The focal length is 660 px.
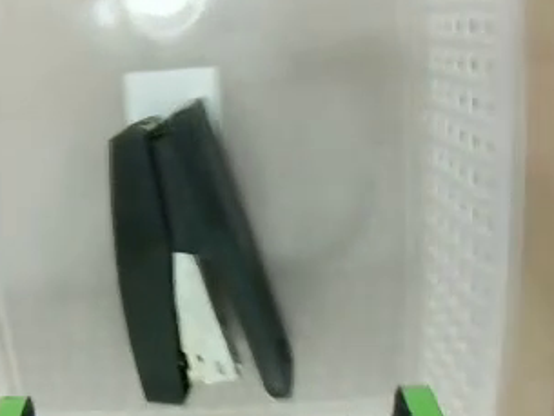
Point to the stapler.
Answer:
[198,251]

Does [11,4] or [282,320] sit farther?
[282,320]

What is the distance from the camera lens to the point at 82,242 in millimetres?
266

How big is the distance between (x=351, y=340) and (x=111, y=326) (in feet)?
0.339

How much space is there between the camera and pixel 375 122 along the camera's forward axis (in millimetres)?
251

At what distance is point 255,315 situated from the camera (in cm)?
24.3

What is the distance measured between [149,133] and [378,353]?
135 mm

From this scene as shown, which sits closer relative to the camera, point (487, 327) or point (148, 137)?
point (487, 327)

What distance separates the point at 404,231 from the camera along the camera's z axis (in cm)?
26.1

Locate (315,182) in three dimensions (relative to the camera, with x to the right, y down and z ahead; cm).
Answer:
(1.5, -1.0, 25.8)

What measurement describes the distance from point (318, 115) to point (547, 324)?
13.9 centimetres

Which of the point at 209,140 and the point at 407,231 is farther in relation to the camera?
the point at 407,231

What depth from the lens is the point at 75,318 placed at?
275mm

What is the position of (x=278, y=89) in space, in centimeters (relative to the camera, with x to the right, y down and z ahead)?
(0.1, -4.5, 24.9)

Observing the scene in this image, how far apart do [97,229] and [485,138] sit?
157mm

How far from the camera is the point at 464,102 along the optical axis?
0.208 m

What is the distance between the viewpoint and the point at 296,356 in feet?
0.919

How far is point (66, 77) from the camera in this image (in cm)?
24.7
